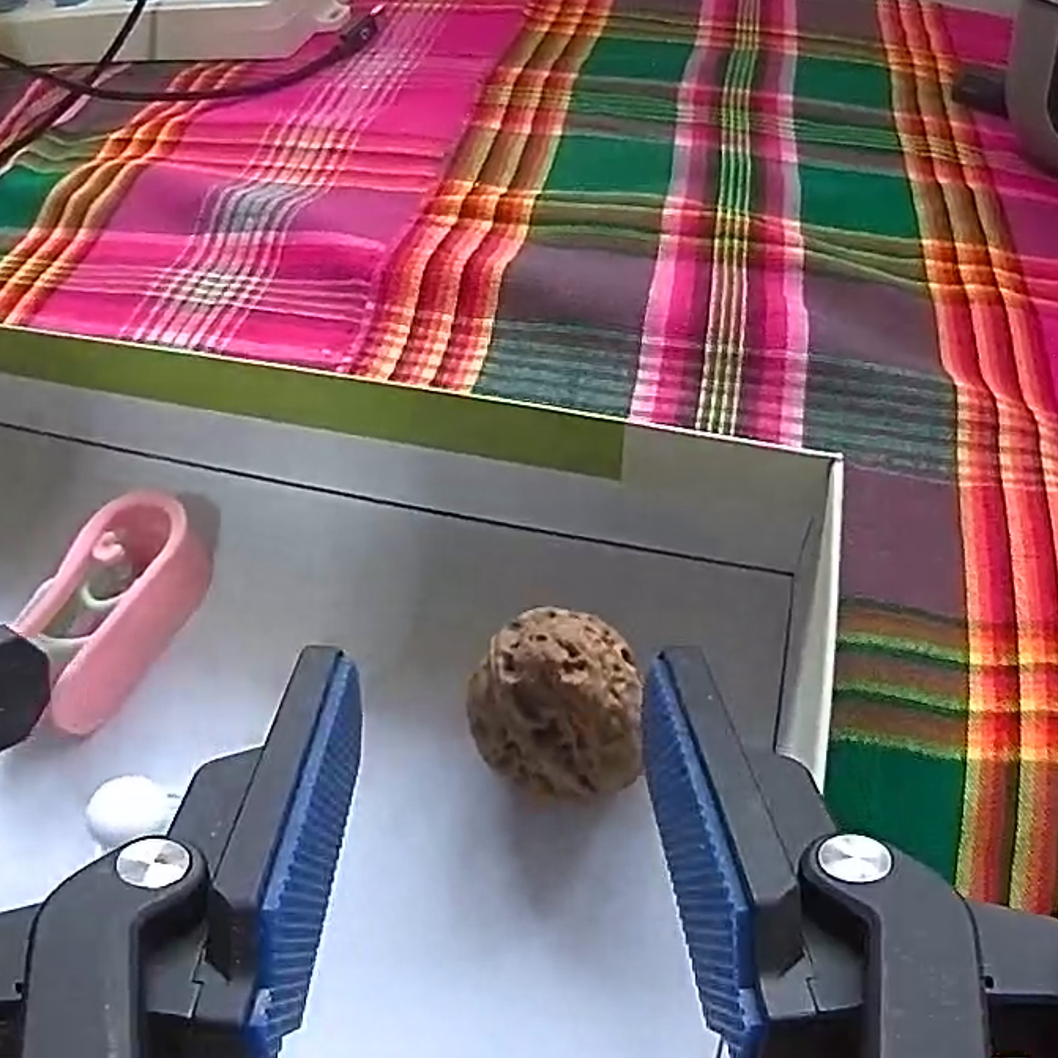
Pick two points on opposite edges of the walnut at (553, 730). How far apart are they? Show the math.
Physical size ≈ 2.9 cm
Edges: (553, 609), (553, 797)
Size in the image = 797 - 609 = 188 px
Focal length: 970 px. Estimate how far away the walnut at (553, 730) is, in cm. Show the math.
Depth = focal length × physical size / size in the image = 970 × 2.9 / 188 = 15.0 cm
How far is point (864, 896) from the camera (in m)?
0.07
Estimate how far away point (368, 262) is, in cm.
25.0
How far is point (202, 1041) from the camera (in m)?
0.06
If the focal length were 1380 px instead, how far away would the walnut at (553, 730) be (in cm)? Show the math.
Depth = focal length × physical size / size in the image = 1380 × 2.9 / 188 = 21.3 cm
